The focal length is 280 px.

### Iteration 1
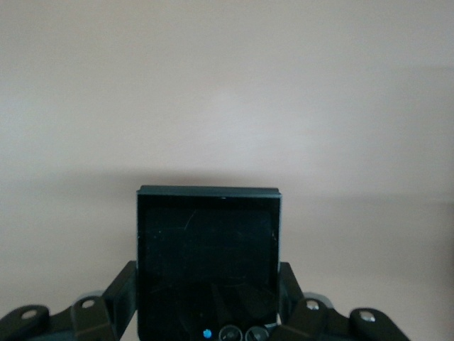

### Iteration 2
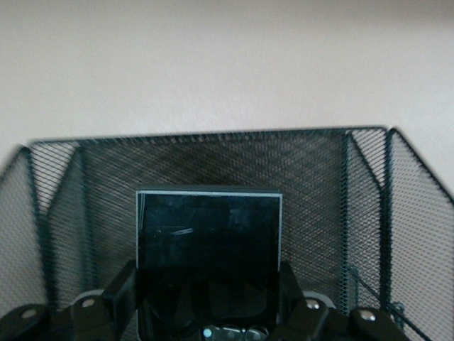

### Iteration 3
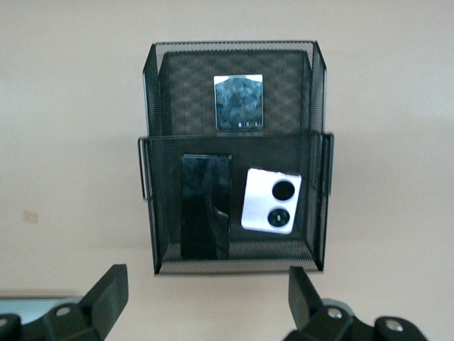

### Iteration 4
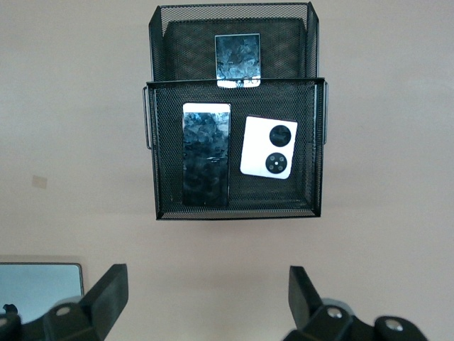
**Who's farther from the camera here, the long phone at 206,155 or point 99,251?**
point 99,251

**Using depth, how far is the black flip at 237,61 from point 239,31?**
10.3cm

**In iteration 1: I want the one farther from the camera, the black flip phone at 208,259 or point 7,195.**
point 7,195

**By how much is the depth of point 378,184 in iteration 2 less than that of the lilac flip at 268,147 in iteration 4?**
18.6cm

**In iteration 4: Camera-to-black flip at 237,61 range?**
44.7cm

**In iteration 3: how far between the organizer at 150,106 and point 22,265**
45.2cm

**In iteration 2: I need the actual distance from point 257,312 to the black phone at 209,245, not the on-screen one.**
4.1cm

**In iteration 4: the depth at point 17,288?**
59.2cm

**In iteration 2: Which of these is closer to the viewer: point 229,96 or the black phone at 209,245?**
the black phone at 209,245

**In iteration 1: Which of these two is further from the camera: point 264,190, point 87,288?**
point 87,288

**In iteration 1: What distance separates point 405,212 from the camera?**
30.5cm

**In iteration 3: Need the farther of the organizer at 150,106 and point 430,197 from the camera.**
point 430,197

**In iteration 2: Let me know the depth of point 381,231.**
21.5cm

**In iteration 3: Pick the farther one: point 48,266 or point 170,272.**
point 48,266

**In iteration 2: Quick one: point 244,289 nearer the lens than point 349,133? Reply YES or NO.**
YES

